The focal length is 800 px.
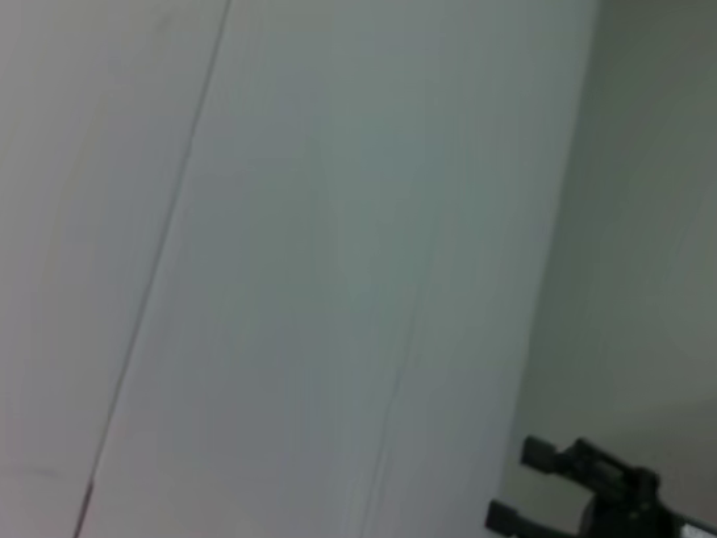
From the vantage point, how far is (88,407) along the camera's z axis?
1.557 feet

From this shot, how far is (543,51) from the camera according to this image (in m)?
0.962

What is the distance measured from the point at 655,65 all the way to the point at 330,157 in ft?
2.160

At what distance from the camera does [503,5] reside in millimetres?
864

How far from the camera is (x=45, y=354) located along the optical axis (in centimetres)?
44.6

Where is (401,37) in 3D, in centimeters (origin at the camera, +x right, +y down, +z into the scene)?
(3.8, -20.5, 71.0)

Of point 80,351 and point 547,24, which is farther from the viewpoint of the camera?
point 547,24

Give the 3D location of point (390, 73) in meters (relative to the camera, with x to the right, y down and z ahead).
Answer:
(0.028, -0.172, 0.702)

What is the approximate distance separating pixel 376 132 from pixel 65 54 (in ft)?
1.024

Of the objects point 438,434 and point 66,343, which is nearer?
point 66,343

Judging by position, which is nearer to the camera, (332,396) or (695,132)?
(332,396)

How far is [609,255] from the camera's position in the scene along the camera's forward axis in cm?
108.1

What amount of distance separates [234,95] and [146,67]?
0.079 metres

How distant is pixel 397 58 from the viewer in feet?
2.327

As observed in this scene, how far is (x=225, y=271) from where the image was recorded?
1.832 feet

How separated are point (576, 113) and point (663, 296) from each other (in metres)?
0.265

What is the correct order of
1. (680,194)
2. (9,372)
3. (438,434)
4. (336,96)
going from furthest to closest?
(680,194) → (438,434) → (336,96) → (9,372)

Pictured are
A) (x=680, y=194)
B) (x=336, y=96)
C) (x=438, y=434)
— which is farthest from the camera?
(x=680, y=194)

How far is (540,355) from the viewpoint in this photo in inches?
42.86

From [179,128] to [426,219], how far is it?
12.94 inches

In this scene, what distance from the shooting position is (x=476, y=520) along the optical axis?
95.3 centimetres

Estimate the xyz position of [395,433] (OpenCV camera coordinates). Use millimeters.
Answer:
(36, 159, 775)

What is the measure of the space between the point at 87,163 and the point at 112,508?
21.3cm
